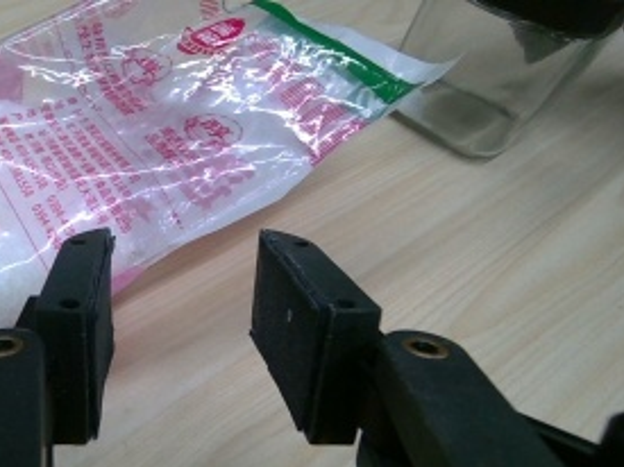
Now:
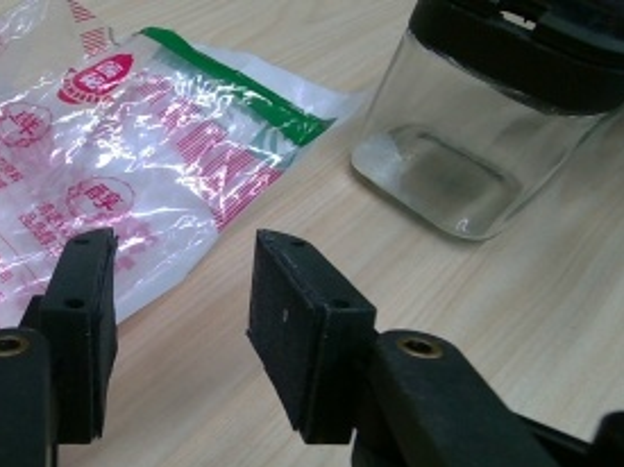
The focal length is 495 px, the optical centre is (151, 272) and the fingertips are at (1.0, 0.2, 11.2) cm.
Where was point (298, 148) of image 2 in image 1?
[387, 105]
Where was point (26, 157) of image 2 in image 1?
[149, 93]
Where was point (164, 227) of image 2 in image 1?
[266, 158]
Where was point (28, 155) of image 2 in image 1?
[151, 91]
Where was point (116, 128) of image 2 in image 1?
[228, 77]
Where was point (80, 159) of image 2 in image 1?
[196, 99]
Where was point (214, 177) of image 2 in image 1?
[311, 124]
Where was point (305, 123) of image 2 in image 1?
[395, 86]
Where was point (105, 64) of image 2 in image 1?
[219, 25]
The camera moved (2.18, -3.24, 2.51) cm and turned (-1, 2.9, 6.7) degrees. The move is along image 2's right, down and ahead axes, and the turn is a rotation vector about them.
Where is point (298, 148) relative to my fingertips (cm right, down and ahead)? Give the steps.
Match in image 1: (387, 105)
Lens distortion: small
With the camera's turn undone = (387, 105) rotated by (1, -2.9, -6.7) degrees = (337, 74)
Parallax in y = 74 - 148 = -74 px
Pixels from centre = 74 - 272 = -198 px
Depth = (focal length * move down - pixels from centre * move ahead) / parallax = (495 * (-3.24) - (-198) * 2.51) / (-74) = (-1603.8 - (-496.98)) / (-74) = -1106.82 / (-74) = 15.0 cm
Right of the camera = (x - centre x) * depth / focal length = (298 - 151) * 15.0 / 495 = 4.5 cm
Down from the camera = (y - centre y) * depth / focal length = (148 - 272) * 15.0 / 495 = -3.8 cm
From the fingertips = (right, down, depth) - fingertips = (4.5, -3.8, 15.0) - (1.0, 0.2, 11.2) = (3.5, -4.0, 3.8) cm
Between the fingers? no
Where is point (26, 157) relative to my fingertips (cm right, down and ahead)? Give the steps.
Match in image 1: (149, 93)
Lens distortion: small
With the camera's turn undone = (149, 93) rotated by (1, -2.9, -6.7) degrees = (102, 86)
Parallax in x = 102 - 26 = 76 px
Pixels from centre = 102 - 151 = -49 px
Depth = (focal length * move right - pixels from centre * move ahead) / parallax = (495 * 2.18 - (-49) * 2.51) / 76 = (1079.1 - (-122.99)) / 76 = 1202.09 / 76 = 15.8 cm
Right of the camera = (x - centre x) * depth / focal length = (26 - 151) * 15.8 / 495 = -4.0 cm
Down from the camera = (y - centre y) * depth / focal length = (157 - 272) * 15.8 / 495 = -3.7 cm
From the fingertips = (right, down, depth) - fingertips = (-4.0, -3.7, 15.8) - (1.0, 0.2, 11.2) = (-5.0, -3.9, 4.6) cm
Between the fingers? no
